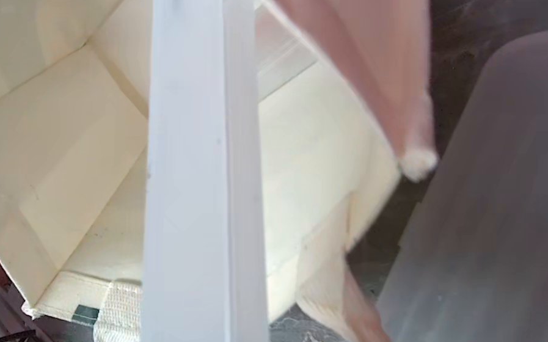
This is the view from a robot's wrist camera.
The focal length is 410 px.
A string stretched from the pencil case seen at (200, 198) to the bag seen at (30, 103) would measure 24.1 cm.
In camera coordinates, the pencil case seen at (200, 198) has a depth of 8.9 cm.
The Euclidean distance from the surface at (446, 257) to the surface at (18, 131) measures 27.7 cm.
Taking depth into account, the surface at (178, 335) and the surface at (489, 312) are 19.9 cm apart.
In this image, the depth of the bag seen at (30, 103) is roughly 26.9 cm.
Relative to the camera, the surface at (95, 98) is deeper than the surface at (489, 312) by 8.1 cm.
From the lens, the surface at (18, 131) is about 25.8 cm away.
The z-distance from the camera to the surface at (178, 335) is 7.7 cm.
